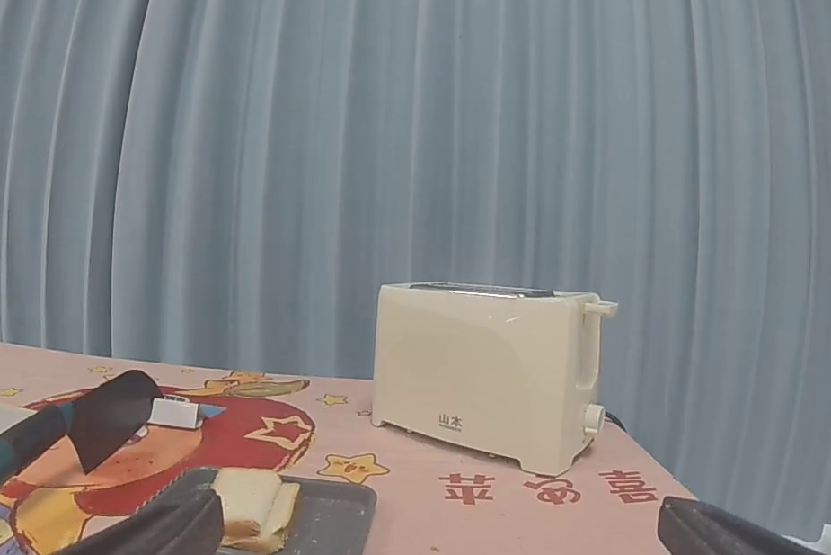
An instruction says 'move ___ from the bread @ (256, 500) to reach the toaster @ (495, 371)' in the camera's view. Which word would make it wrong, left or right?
left
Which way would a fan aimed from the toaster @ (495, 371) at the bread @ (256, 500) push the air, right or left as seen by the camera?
left
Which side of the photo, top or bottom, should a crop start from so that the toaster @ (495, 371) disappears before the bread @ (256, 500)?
top
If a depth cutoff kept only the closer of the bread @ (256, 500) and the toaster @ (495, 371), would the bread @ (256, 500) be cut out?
no
